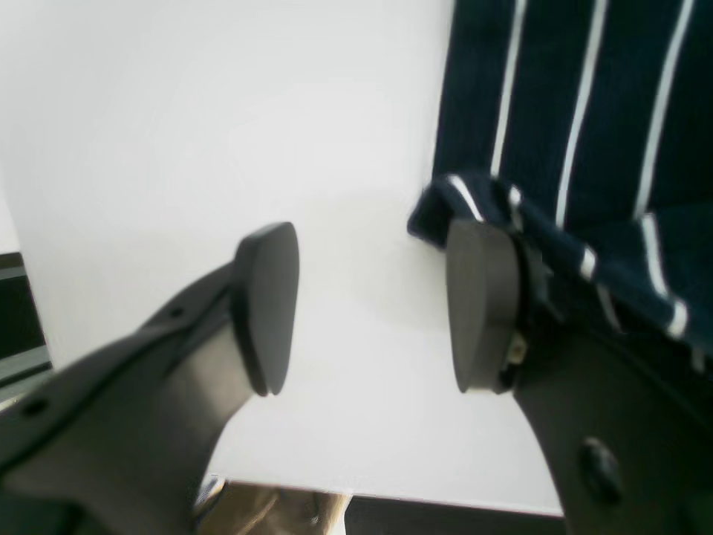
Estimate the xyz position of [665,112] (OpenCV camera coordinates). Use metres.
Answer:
(0.113, -0.057, 0.139)

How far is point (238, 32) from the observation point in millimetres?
190

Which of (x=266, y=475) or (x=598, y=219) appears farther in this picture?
(x=266, y=475)

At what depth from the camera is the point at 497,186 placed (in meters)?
0.163

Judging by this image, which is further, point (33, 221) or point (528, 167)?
point (33, 221)

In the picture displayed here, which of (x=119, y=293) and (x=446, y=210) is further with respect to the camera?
(x=119, y=293)

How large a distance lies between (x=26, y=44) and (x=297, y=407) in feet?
0.835

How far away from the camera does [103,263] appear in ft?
0.799

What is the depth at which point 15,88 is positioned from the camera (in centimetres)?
24.6

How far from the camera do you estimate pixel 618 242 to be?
0.501 feet

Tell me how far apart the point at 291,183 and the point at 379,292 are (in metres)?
0.066

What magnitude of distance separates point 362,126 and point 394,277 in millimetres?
67

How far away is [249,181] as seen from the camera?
20.2 centimetres

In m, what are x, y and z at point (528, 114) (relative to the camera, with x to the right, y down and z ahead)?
(0.068, -0.061, 0.155)

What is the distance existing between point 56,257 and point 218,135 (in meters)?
0.136

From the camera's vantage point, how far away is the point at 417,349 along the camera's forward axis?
7.24 inches

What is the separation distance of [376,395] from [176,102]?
177mm

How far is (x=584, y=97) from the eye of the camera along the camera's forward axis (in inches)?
5.84

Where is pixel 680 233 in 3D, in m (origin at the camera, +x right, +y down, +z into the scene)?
(0.124, -0.013, 0.145)

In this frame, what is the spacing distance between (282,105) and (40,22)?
0.160 meters

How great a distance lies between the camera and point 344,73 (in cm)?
17.4
